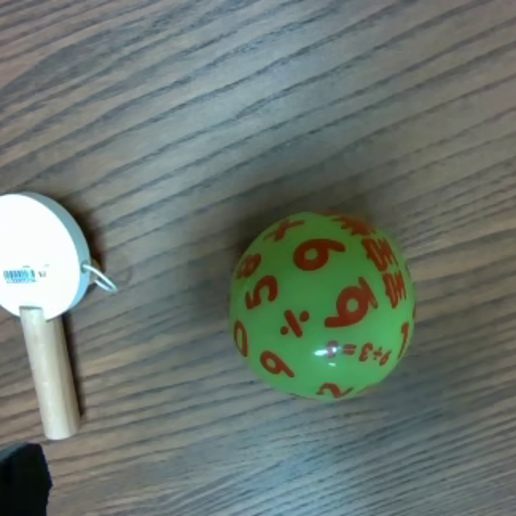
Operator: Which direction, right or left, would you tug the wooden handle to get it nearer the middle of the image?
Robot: right
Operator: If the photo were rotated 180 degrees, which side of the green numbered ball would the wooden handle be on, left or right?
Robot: right
